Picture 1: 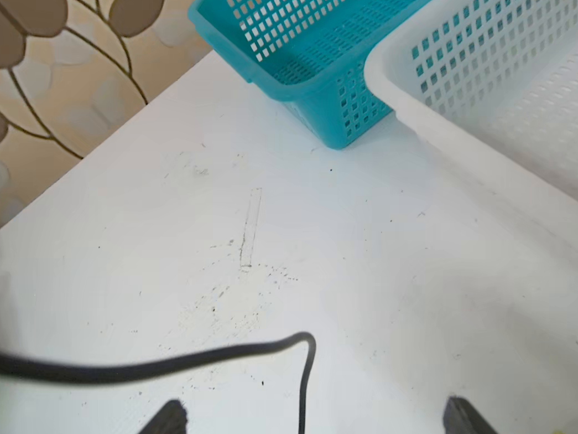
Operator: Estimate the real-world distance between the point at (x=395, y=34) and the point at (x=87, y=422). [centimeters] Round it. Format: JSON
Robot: {"answer_cm": 37}
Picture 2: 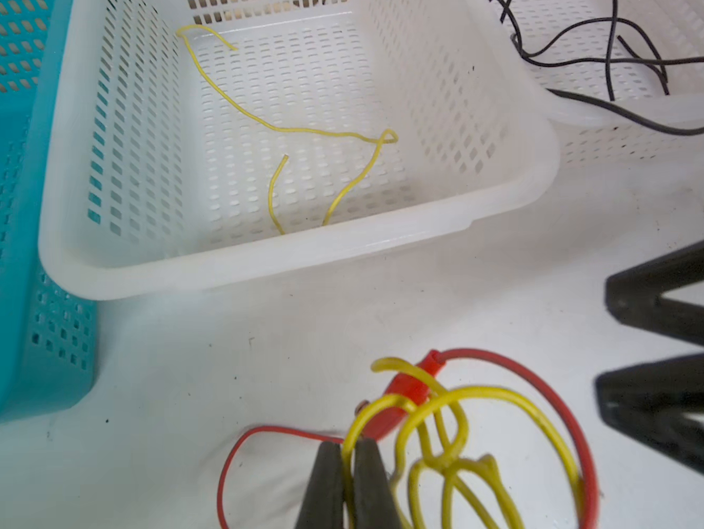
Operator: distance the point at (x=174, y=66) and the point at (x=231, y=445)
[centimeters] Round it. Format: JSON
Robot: {"answer_cm": 31}
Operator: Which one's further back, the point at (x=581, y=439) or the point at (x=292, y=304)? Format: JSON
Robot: {"answer": "point at (x=292, y=304)"}
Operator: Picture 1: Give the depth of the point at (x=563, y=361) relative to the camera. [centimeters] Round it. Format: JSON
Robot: {"answer_cm": 21}
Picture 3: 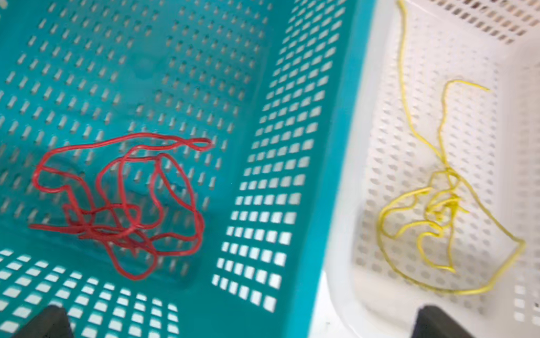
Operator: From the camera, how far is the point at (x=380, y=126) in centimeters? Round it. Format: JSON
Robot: {"answer_cm": 33}
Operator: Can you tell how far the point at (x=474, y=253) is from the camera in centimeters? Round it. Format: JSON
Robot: {"answer_cm": 35}
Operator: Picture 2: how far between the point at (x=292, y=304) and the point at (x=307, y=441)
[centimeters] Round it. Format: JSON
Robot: {"answer_cm": 9}
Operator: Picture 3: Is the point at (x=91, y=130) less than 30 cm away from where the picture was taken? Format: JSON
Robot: {"answer": true}
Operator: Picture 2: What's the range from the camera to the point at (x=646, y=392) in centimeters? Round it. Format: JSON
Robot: {"answer_cm": 8}
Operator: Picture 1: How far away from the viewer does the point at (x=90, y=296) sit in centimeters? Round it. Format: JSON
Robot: {"answer_cm": 40}
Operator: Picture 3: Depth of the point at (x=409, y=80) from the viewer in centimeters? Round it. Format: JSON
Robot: {"answer_cm": 35}
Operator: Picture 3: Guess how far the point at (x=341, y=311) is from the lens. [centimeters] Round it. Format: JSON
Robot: {"answer_cm": 18}
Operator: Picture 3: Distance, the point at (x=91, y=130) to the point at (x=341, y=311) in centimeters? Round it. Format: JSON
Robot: {"answer_cm": 20}
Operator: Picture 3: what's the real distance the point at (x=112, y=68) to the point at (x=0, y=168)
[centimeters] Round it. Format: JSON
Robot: {"answer_cm": 10}
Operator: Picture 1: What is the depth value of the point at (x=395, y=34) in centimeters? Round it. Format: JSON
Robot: {"answer_cm": 26}
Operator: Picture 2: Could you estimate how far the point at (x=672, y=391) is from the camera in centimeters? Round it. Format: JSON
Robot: {"answer_cm": 8}
